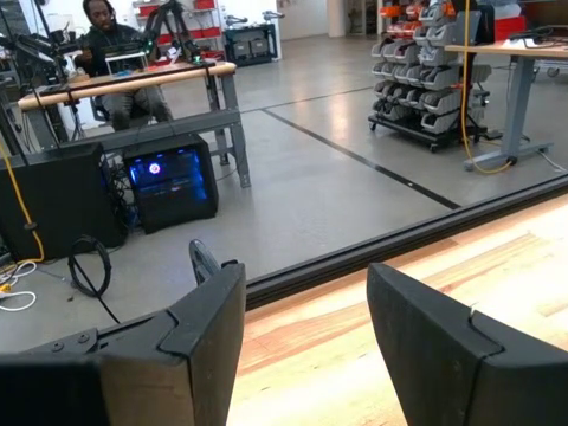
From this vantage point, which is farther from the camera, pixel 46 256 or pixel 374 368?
pixel 46 256

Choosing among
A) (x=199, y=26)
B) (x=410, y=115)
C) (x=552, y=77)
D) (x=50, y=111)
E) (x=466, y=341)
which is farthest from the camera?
(x=199, y=26)

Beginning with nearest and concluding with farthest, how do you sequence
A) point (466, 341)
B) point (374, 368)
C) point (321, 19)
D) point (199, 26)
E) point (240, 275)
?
point (466, 341) → point (240, 275) → point (374, 368) → point (199, 26) → point (321, 19)

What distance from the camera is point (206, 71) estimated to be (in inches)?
83.08

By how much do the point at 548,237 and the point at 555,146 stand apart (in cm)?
292.7

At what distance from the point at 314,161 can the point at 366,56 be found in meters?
3.562

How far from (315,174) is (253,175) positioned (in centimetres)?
44.8

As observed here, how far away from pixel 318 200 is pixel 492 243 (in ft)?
6.292

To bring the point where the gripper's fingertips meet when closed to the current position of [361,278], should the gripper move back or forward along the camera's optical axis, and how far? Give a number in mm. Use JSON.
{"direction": "forward", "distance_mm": 277}

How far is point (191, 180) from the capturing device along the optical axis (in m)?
2.126

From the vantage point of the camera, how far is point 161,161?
2.039 m

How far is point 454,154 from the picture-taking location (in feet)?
9.346

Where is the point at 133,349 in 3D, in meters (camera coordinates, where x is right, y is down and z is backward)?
(-0.024, 0.022, -0.060)

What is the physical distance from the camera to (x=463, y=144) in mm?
2989

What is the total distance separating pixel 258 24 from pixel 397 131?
3.268m

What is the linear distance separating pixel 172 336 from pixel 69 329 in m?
1.801

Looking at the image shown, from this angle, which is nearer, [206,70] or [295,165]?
[206,70]

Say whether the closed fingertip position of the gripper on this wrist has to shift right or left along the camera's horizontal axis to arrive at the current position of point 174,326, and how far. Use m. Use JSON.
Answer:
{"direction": "left", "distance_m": 0.027}

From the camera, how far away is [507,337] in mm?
64

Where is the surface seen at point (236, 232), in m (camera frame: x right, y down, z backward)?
(-0.263, 0.106, -2.084)

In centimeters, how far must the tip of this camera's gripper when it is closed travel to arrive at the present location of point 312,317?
24.7

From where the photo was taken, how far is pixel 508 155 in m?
2.665

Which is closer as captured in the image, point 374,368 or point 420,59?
point 374,368

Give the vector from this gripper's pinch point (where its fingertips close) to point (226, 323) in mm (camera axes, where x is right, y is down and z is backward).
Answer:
(-20, 4, 28)

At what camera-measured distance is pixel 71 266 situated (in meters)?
1.899

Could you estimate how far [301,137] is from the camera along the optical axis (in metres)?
3.503

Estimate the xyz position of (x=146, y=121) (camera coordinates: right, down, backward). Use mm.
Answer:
(-874, -580, -2401)
